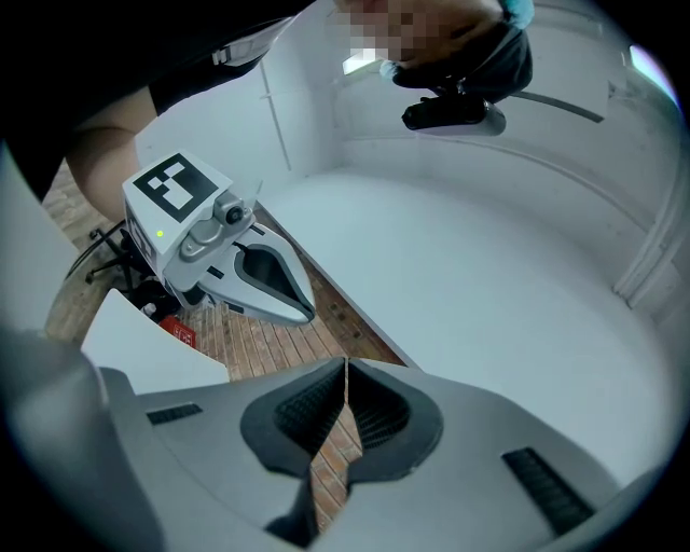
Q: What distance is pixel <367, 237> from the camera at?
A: 93.8 cm
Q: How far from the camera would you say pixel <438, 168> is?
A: 143.0 cm
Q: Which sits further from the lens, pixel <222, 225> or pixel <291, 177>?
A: Pixel <291, 177>
